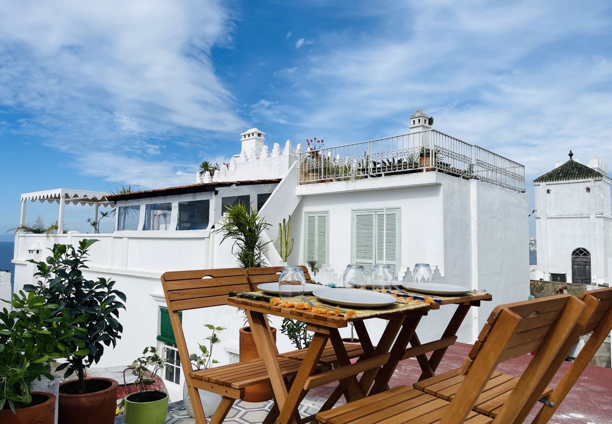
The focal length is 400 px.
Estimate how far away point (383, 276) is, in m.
2.898
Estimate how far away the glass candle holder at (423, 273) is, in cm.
326.0
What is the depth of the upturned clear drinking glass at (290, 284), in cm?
239.8
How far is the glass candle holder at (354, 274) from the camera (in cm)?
284.8
